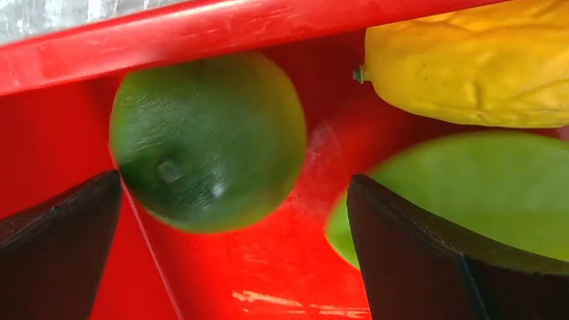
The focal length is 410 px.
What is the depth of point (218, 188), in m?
0.133
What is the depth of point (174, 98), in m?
0.127
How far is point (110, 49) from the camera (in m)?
0.100
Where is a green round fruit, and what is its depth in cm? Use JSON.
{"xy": [206, 139], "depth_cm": 12.7}
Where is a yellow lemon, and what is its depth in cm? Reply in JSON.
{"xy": [471, 71], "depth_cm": 11.3}
